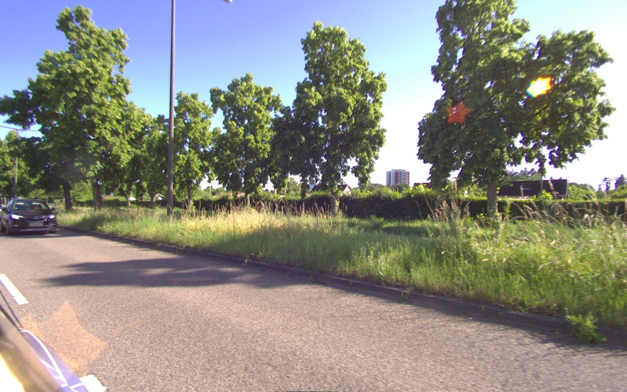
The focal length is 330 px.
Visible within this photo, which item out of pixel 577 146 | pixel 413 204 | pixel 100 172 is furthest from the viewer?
pixel 413 204

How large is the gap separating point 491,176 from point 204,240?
15.9m

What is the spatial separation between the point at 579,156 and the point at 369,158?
46.0 feet

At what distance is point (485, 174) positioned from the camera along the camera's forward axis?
18.0m

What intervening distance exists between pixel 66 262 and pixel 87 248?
8.68 ft

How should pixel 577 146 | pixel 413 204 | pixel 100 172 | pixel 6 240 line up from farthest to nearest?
pixel 413 204
pixel 100 172
pixel 577 146
pixel 6 240

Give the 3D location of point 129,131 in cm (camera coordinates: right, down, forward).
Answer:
(-1184, -405, 2154)

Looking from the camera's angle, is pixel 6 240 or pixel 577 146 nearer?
pixel 6 240

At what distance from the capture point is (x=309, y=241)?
7.62 metres

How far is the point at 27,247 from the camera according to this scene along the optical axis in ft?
36.7

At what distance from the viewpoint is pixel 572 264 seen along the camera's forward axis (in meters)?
4.27

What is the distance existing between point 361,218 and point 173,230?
62.5 ft

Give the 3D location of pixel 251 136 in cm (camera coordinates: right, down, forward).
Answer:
(-544, -545, 3130)

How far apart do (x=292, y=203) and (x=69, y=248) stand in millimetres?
24238

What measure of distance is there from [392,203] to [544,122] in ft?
37.3

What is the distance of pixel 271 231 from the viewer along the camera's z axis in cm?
861

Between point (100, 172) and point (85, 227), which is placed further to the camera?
point (100, 172)

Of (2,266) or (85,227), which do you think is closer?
(2,266)

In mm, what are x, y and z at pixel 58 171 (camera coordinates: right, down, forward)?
(-18591, -1712, 24265)

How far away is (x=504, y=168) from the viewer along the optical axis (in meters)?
16.3

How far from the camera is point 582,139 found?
16015 mm

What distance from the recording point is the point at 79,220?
18.9 m

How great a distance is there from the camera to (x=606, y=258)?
5.08m
